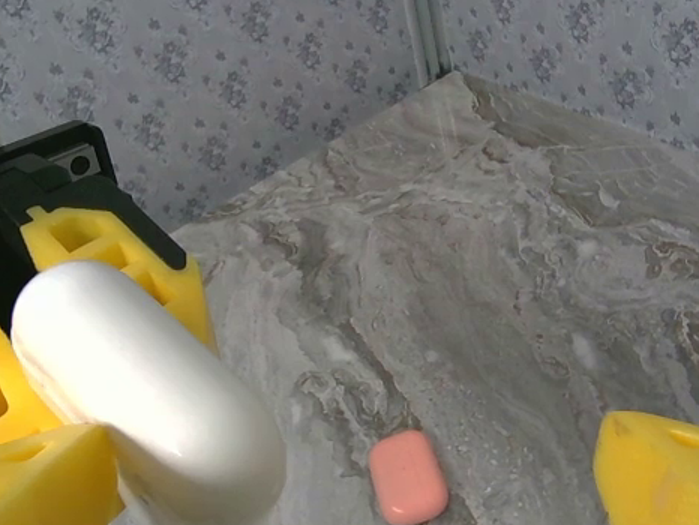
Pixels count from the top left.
<question>What's the as-the-crow-flies distance from the pink case located at 407,479 to the surface at 534,483? Answer in inches. Return JSON.</question>
<answer>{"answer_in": 3.2}</answer>
<question>How much distance separates the camera from the pink case located at 407,479? Answer in inches. Return JSON.</question>
<answer>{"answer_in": 15.1}</answer>
<question>What's the camera's distance to the surface at 332,318? Answer in inches. Return JSON.</question>
<answer>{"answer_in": 20.9}</answer>
<question>Kindly provide the distance between the surface at 335,110 and the surface at 420,284. Answer in inches. Return JSON.</question>
<answer>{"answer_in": 15.1}</answer>
<question>What's the as-the-crow-flies distance from the surface at 579,290 to the surface at 332,318? Answer in inches. Return JSON.</question>
<answer>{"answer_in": 8.3}</answer>
<question>How much is the distance from the surface at 494,506 to the surface at 659,14? Answer in inches. Return JSON.</question>
<answer>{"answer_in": 18.3}</answer>
